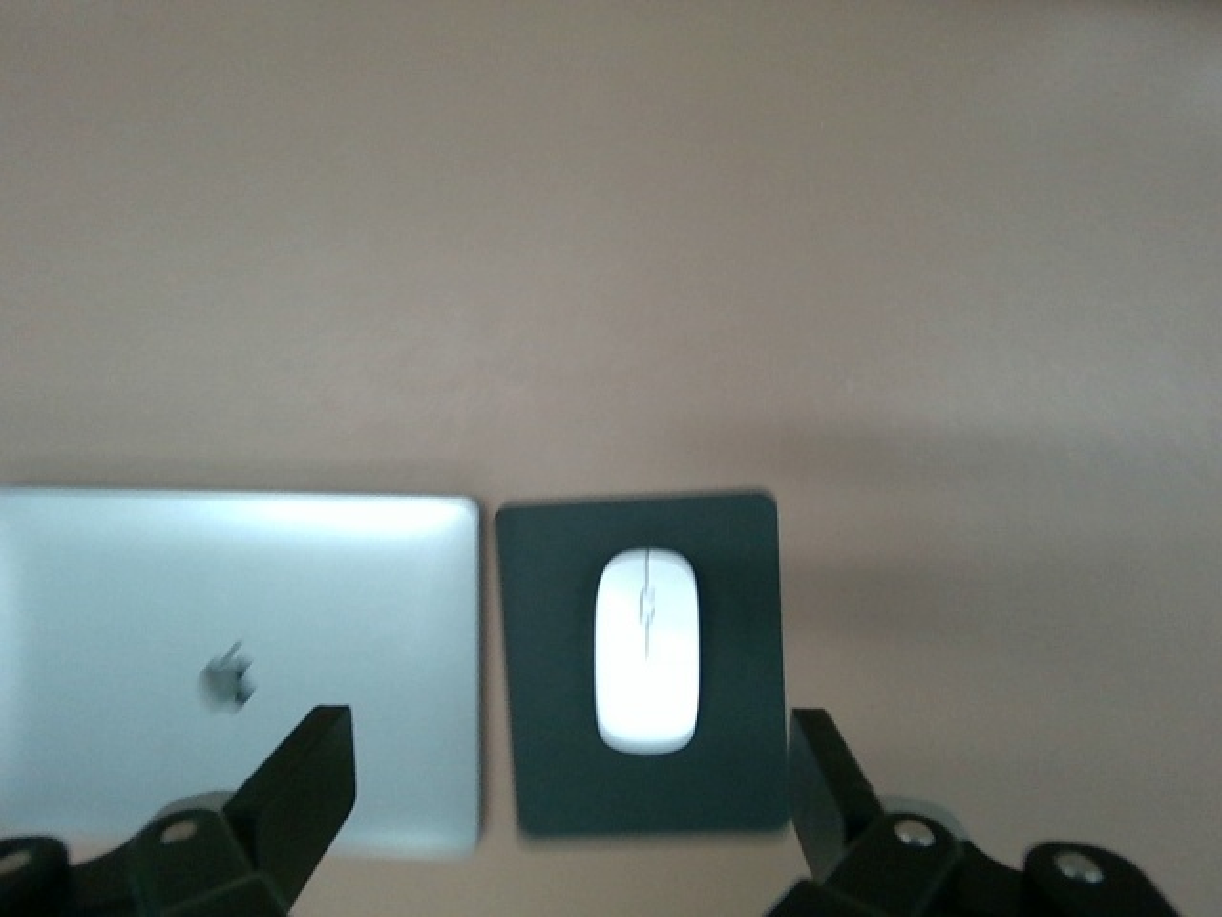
Looking at this picture, how long is the mouse, in inches?
4.8 in
For my lab report, what is the width of the mouse, in inches?
2.3 in
Kindly provide the distance between the silver laptop near (x=180, y=621) and the mouse near (x=646, y=602). (Unit: inches)
10.8 in
